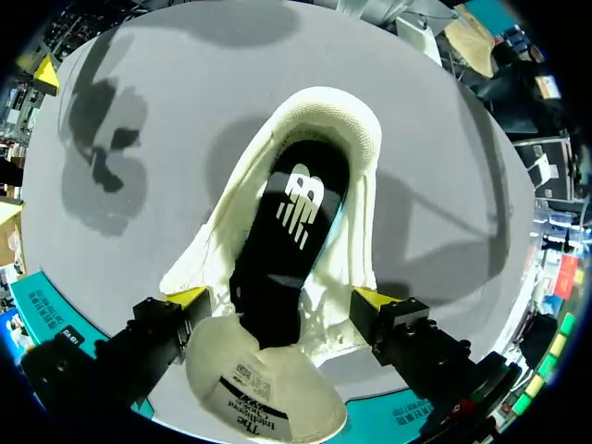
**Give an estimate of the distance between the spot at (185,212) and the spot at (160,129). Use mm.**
103 mm

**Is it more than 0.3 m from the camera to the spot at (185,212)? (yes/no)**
No

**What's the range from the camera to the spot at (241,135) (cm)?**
17.6 cm

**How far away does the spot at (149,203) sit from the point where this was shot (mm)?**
176 mm

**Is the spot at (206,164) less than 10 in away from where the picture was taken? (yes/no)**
Yes

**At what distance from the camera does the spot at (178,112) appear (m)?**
0.167 m

